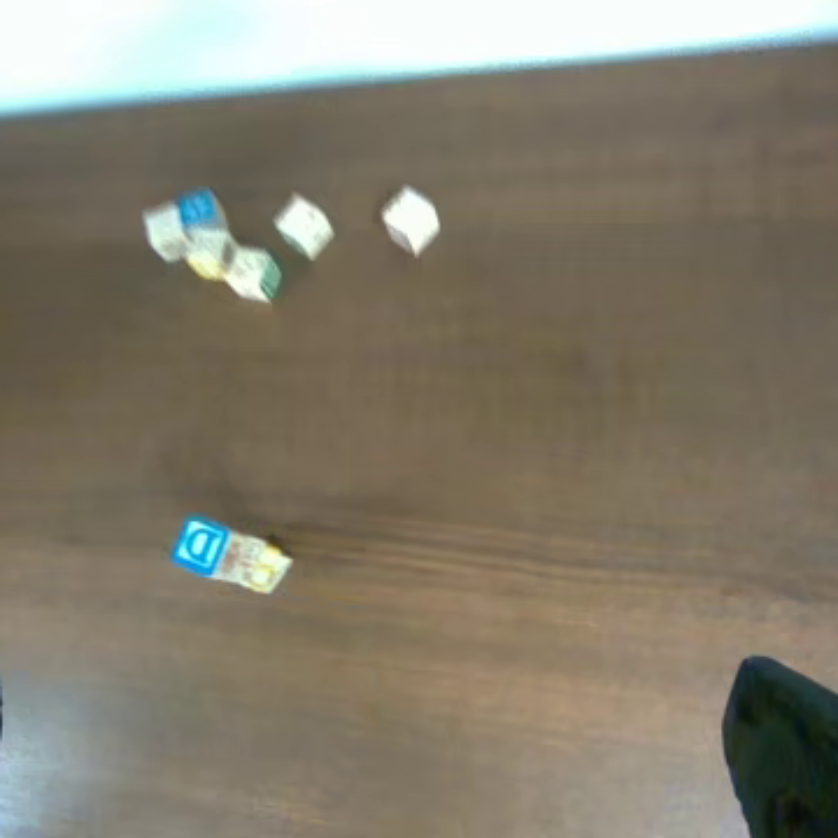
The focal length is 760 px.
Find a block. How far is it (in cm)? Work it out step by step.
Position in the image: (408, 212)
Opposite edges: (391, 200), (432, 241)
Size in pixels = √((432 − 391)² + (241 − 200)²) = 58 px
Physical size ≈ 4.5 cm
Depth = focal length × physical size ÷ size in pixels = 760 × 4.5 ÷ 58 = 59.0 cm
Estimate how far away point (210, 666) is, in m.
0.55
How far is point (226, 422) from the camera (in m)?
0.60
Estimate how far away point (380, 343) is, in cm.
58.8
